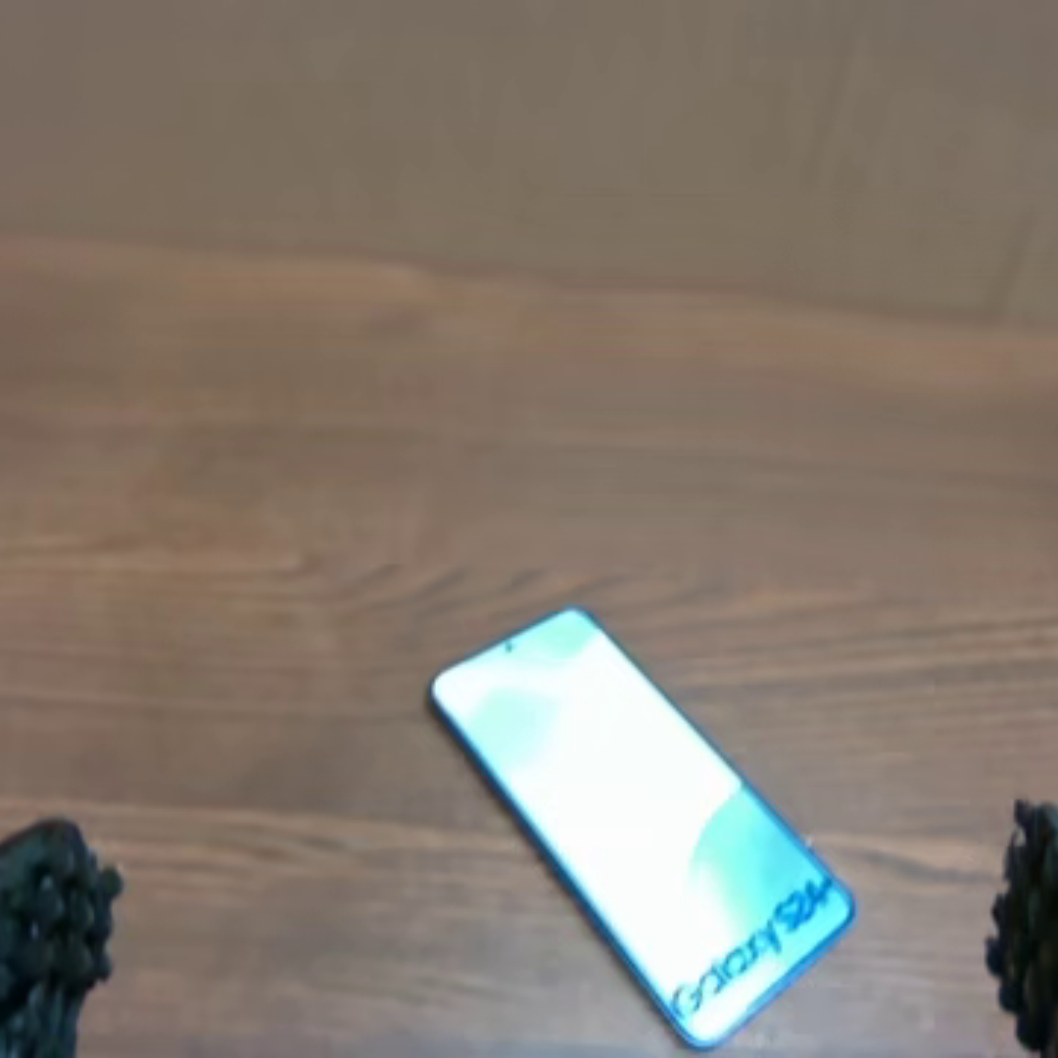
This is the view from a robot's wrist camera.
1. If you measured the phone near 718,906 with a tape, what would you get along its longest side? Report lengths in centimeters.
It measures roughly 15.6 cm.
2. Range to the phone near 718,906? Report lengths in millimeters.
It's roughly 309 mm from the lens.
